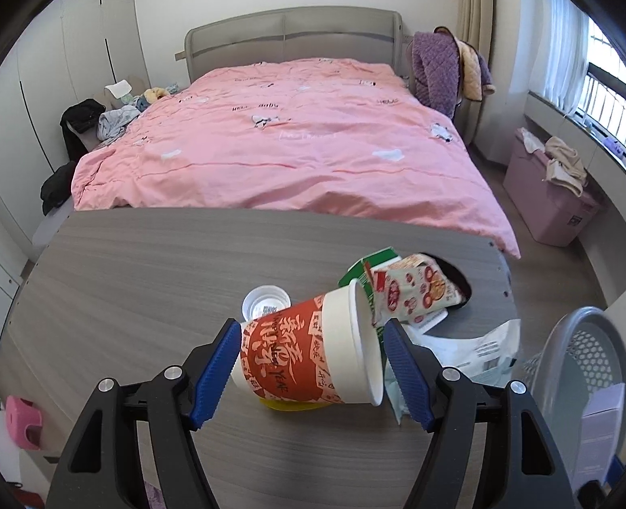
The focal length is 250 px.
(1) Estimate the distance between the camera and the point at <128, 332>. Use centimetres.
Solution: The point at <128, 332> has a depth from the camera of 19.0 centimetres.
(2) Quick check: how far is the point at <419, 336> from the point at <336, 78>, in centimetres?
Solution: Straight-line distance, the point at <419, 336> to the point at <336, 78>: 157.3 centimetres.
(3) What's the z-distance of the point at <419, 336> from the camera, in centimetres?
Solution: In camera coordinates, the point at <419, 336> has a depth of 15.0 centimetres.
